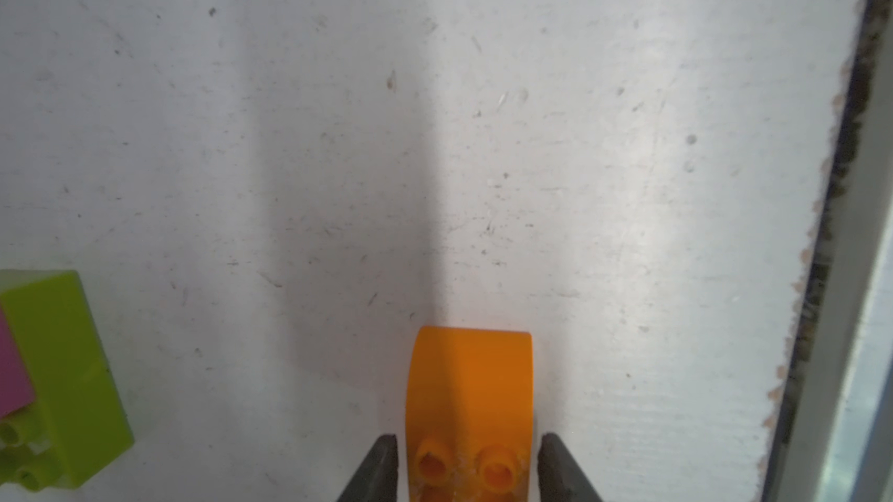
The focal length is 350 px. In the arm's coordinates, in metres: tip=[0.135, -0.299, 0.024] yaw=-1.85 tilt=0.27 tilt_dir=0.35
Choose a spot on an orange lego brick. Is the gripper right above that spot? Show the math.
Orange lego brick: at (469, 395)
Spot straight below the gripper: (451, 443)
Gap right in the image ≈ 0.006 m
Gap up in the image ≈ 0.022 m
Image right, in the arm's axes = (cos(yaw), sin(yaw)) = (cos(-1.85), sin(-1.85)) = (-0.276, -0.961)
Image up, in the arm's axes = (-sin(yaw), cos(yaw)) = (0.961, -0.276)
Move = gap right × image right + gap up × image up = 0.006 × (-0.276, -0.961) + 0.022 × (0.961, -0.276) = (0.019, -0.012) m
New position = tip + move = (0.135, -0.299) + (0.019, -0.012) = (0.154, -0.311) m
Distance to move = √(0.019² + (-0.012)²) = 0.022 m
Lined up (within 0.02 m)? 0.022 ≥ 0.02, so no
